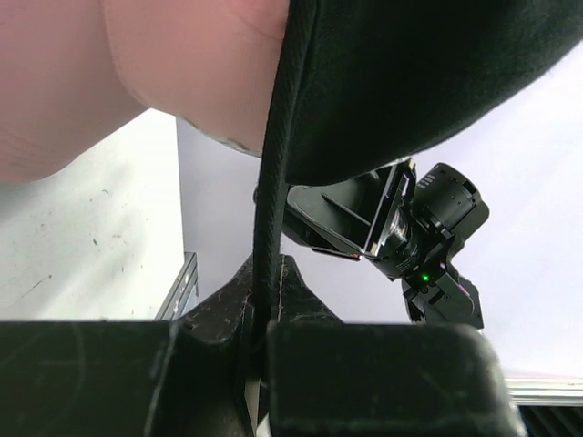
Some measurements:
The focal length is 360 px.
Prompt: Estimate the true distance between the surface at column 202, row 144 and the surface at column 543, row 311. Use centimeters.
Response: It comes to 75.2 centimeters.

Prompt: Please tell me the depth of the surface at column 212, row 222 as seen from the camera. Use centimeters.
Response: 64.4 centimeters, roughly.

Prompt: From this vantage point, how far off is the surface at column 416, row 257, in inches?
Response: Close to 14.1 inches.

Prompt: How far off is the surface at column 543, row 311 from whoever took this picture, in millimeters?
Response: About 729 millimeters from the camera.

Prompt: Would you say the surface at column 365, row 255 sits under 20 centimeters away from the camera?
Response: No

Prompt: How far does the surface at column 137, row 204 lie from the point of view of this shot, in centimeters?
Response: The depth is 38.3 centimeters.

